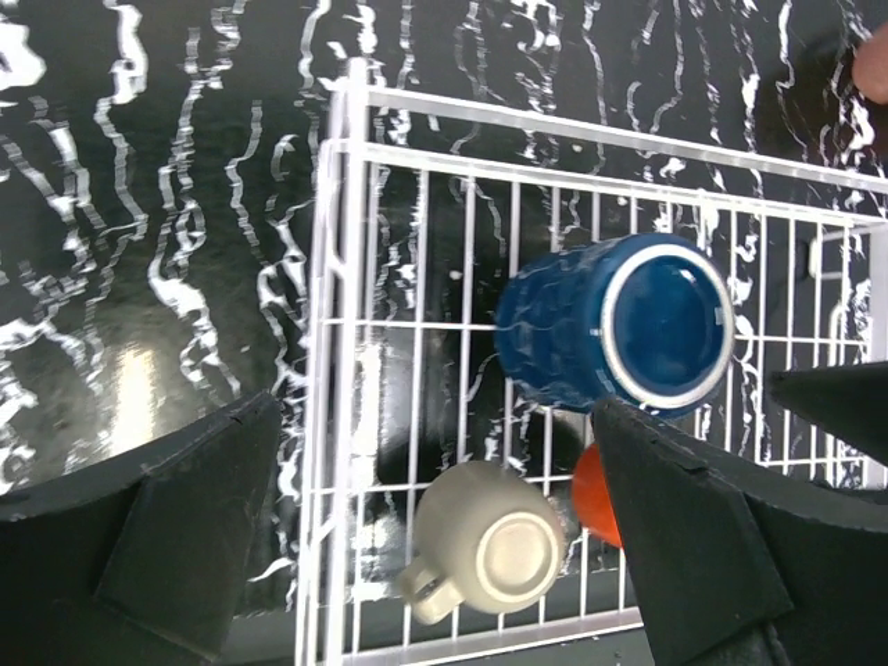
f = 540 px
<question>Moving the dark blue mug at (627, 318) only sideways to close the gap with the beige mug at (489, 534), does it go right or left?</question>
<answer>left</answer>
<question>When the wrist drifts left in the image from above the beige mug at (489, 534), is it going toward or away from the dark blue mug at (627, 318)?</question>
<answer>away from</answer>
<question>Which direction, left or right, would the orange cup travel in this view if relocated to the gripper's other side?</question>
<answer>left</answer>
